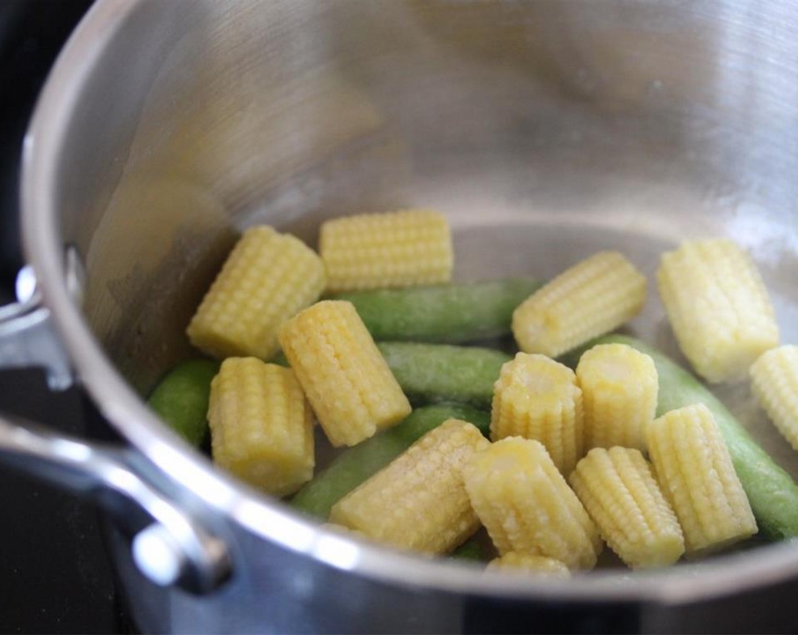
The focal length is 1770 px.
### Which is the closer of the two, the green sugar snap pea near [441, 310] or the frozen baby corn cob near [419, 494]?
Of the green sugar snap pea near [441, 310] and the frozen baby corn cob near [419, 494], the camera is closer to the frozen baby corn cob.

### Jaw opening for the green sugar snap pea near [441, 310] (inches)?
A gripper closing on the green sugar snap pea near [441, 310] needs an opening of about 0.6 inches.

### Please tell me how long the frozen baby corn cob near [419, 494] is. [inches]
The estimated length of the frozen baby corn cob near [419, 494] is 1.4 inches.

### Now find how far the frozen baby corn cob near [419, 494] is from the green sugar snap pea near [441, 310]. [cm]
The distance of the green sugar snap pea near [441, 310] from the frozen baby corn cob near [419, 494] is about 8.0 centimeters.

